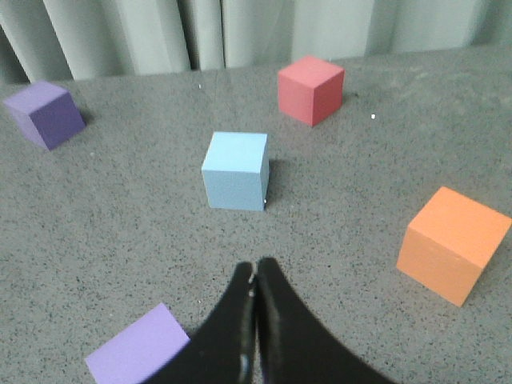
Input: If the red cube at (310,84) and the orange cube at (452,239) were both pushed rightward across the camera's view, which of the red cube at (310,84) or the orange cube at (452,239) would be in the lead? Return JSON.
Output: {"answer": "the orange cube"}
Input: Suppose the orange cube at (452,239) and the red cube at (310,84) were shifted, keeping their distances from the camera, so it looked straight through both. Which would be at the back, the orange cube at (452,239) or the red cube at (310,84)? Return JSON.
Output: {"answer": "the red cube"}
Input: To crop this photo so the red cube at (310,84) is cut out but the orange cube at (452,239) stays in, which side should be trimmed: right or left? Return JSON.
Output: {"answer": "left"}
